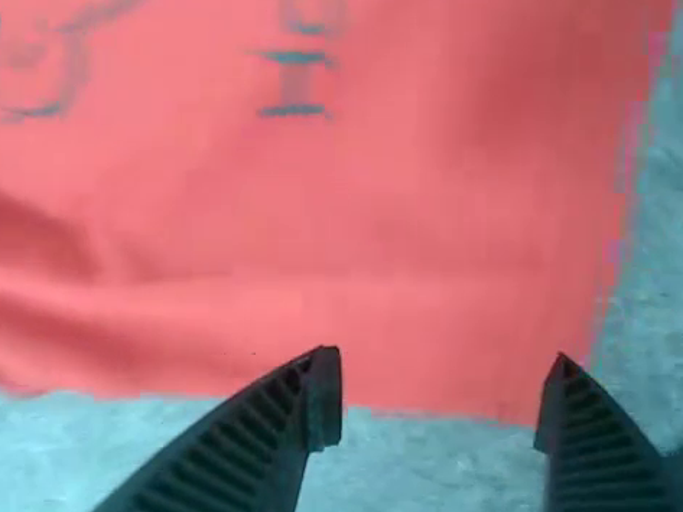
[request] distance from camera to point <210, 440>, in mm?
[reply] 103mm from the camera.
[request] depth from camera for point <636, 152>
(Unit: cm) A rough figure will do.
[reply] It's about 17cm away.
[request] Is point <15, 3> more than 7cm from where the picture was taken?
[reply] Yes
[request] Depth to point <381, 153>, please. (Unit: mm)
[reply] 173mm, roughly.
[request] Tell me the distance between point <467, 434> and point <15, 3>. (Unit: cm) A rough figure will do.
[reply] roughly 17cm
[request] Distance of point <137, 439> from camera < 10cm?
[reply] No
